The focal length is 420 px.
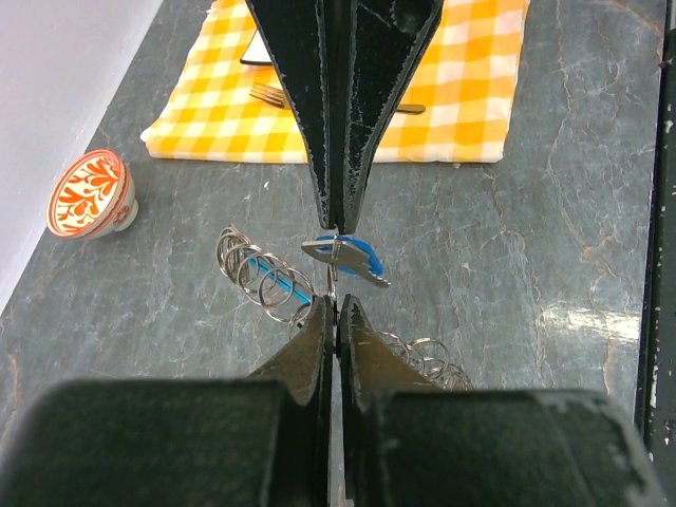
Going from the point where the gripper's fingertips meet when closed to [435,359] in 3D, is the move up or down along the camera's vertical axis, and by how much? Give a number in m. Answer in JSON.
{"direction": "down", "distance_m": 0.061}

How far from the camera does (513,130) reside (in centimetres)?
36.7

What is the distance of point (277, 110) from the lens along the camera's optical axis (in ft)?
1.578

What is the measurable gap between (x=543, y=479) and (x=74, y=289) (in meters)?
0.590

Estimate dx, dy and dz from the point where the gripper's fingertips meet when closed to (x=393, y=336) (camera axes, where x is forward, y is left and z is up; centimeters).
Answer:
(18.9, -4.2, -4.8)

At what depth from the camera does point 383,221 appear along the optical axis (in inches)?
15.05

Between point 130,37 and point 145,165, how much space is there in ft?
0.938

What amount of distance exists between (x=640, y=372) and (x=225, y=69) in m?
0.554

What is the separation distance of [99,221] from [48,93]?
0.931ft

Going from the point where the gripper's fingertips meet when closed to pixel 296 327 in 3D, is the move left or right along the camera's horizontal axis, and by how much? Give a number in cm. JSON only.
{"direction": "left", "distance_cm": 4.2}

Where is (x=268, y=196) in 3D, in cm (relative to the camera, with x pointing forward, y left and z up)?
(44.3, 8.1, 6.2)

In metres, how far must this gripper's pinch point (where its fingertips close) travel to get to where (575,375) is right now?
0.220

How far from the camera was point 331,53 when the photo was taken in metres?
0.090

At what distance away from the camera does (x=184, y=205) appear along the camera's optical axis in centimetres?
48.8

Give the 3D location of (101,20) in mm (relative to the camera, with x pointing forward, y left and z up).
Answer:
(638, 377, 365)

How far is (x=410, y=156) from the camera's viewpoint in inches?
15.26

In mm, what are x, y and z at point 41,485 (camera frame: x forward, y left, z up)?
(29, 21, -16)

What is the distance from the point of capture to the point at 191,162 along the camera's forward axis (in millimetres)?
511

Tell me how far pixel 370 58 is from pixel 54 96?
684 mm

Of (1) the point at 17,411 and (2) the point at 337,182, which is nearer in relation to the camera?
(2) the point at 337,182

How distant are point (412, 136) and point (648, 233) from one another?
0.208 meters

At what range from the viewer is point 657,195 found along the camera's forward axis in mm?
306

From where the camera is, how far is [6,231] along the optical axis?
562 millimetres

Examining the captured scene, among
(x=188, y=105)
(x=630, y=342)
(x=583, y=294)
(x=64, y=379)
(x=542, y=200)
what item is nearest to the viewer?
(x=630, y=342)

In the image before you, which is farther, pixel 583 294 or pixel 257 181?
pixel 257 181

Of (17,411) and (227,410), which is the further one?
(17,411)

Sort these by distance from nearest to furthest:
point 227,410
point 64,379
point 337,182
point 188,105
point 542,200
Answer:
point 227,410
point 337,182
point 542,200
point 64,379
point 188,105
